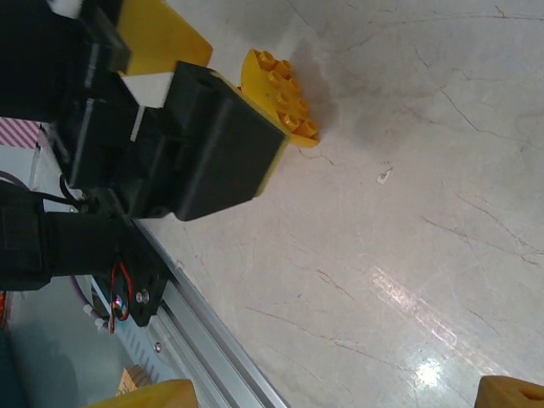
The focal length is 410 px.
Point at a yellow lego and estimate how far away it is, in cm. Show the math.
Location: (268, 82)
Endpoints: (246, 58), (317, 131)
Span in the image = sqrt((317 - 246)**2 + (131 - 58)**2) = 102 px
Real span ~ 6.3 cm
Distance = focal length * real span / span in the image = 410 * 6.3 / 102 = 25.3 cm
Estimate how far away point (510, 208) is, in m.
0.18
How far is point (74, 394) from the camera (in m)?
0.53
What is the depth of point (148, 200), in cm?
16.3
